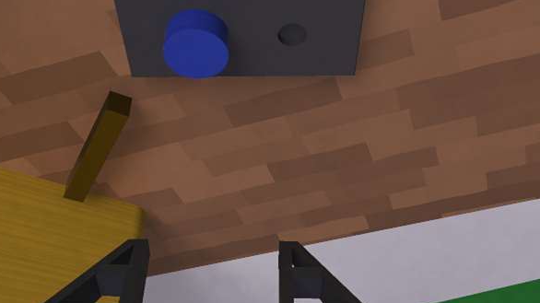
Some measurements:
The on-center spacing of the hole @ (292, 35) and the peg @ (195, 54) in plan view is 4 centimetres.
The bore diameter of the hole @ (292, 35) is 1 centimetre.
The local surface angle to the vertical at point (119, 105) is 0 deg.
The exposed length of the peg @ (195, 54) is 1 centimetre.
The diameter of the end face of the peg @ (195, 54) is 2 centimetres.
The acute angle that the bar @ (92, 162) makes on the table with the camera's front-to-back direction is 29 deg.
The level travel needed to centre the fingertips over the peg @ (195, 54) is 3 centimetres.
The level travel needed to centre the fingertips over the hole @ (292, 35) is 4 centimetres.
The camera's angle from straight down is 50 deg.
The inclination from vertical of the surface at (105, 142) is 90 deg.
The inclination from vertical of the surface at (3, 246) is 0 deg.
